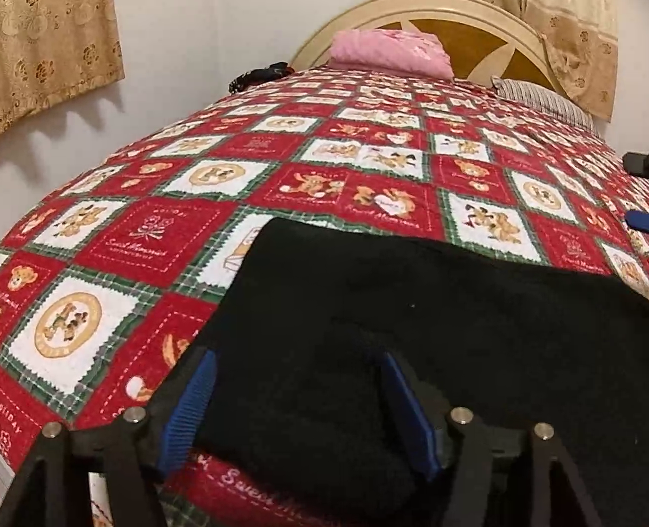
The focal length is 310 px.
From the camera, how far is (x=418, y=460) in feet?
0.219

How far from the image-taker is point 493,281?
0.156m

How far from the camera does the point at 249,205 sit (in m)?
0.236

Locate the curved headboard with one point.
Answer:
(456,28)

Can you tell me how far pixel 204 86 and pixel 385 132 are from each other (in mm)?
1728

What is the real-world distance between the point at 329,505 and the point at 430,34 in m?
1.922

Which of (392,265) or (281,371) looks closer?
(281,371)

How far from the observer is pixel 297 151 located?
0.337m

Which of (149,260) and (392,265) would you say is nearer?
(392,265)

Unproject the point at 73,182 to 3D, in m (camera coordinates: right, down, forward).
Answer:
(-0.359, -0.124, 0.323)

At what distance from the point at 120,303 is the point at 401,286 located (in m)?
0.161

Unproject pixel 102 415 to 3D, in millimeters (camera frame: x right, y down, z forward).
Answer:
(-101, 70, 101)

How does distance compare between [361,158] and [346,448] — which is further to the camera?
[361,158]

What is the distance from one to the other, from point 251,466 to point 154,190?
0.850 ft

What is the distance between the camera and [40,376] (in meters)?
0.107

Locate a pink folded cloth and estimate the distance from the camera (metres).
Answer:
[388,51], 1.154 metres

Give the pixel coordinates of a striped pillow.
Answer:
(540,93)

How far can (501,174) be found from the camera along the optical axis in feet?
1.056

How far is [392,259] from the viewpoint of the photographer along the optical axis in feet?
0.530

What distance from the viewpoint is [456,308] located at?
0.145 meters
